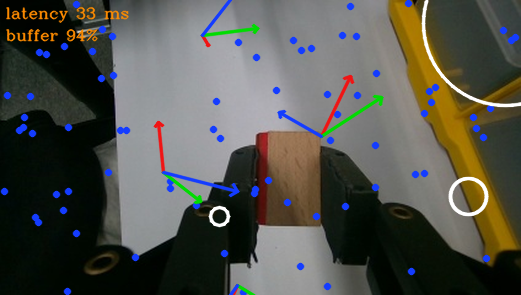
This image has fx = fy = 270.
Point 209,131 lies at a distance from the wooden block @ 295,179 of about 18.3 centimeters.
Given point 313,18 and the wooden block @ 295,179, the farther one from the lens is point 313,18.
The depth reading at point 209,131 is 25.4 centimeters.
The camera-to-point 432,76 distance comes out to 22.9 centimeters.
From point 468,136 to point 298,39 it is 17.4 centimeters.
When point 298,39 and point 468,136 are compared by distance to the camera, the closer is point 468,136.
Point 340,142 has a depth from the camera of 24.4 centimeters.
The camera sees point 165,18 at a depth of 29.0 centimeters.
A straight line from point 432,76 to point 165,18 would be 27.1 centimeters long.
